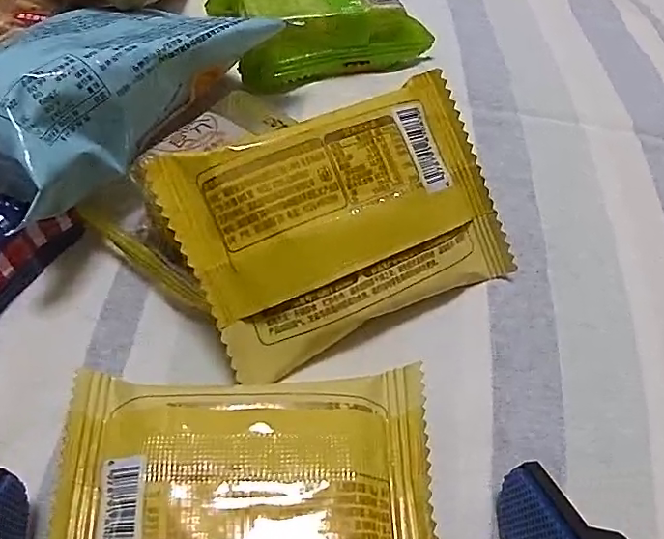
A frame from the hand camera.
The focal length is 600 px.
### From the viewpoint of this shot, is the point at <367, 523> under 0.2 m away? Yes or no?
Yes.

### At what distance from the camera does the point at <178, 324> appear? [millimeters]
140 mm.

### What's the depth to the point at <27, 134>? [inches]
5 in.

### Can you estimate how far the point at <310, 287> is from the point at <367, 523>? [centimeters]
5 cm.

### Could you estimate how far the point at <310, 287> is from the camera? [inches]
5 in.

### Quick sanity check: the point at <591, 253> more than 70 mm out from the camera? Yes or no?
Yes.

